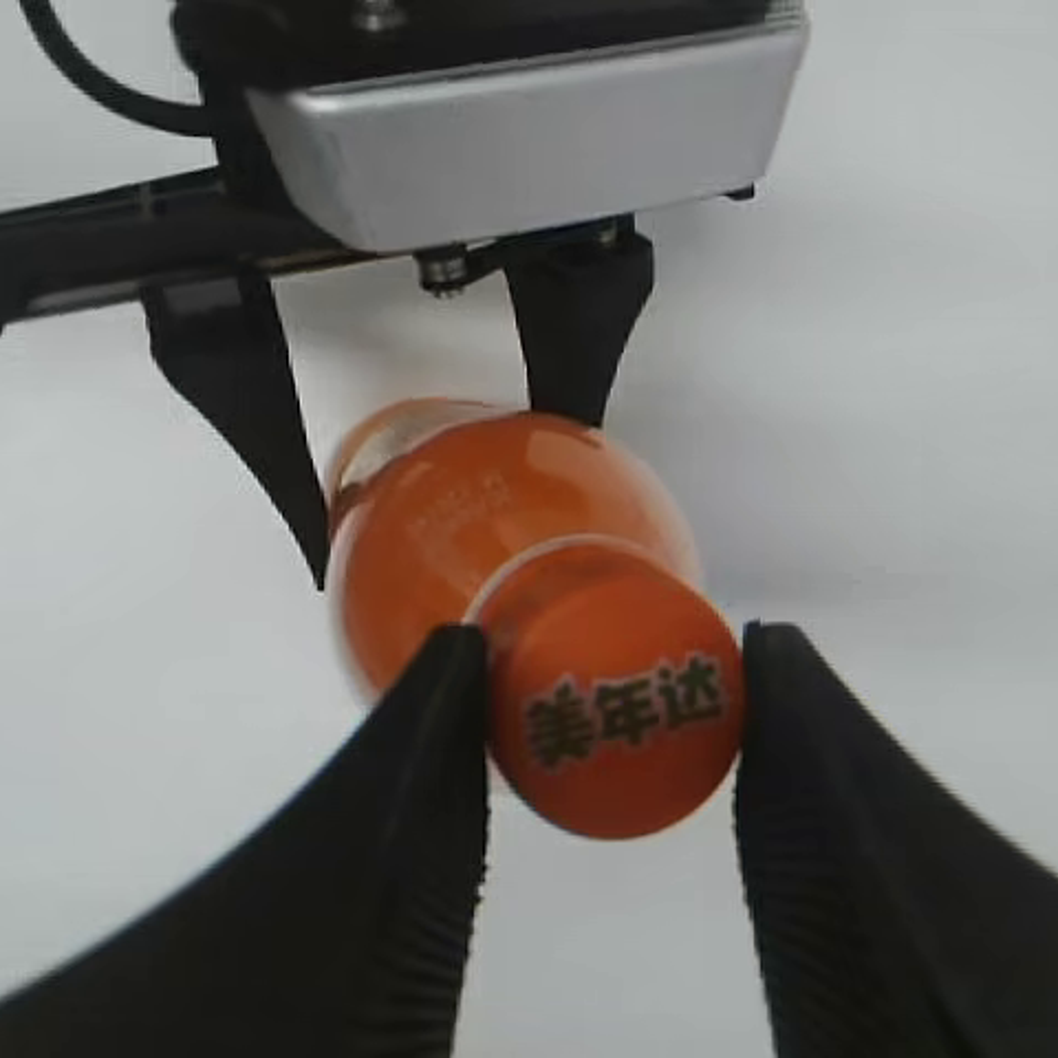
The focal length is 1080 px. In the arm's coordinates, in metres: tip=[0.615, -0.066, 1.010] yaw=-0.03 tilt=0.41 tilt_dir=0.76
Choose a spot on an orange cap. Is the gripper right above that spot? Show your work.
Orange cap: pixel (618, 710)
Where the gripper would land: (618, 716)
Error right in the picture ≈ -0.003 m
Error up in the picture ≈ 0.004 m
Picture right, in the arm's axes = (cos(yaw), sin(yaw)) = (cos(-0.03), sin(-0.03)) = (1.000, -0.030)
Picture up, in the arm's axes = (-sin(yaw), cos(yaw)) = (0.030, 1.000)
Move = error right × picture right + error up × picture up = -0.003 × (1.000, -0.030) + 0.004 × (0.030, 1.000) = (-0.003, 0.004) m
Target = tip + move = (0.615, -0.066) + (-0.003, 0.004) = (0.612, -0.062) m
Distance to move = √((-0.003)² + 0.004²) = 0.005 m
Lined up (within 0.02 m)? 0.005 < 0.02, so yes
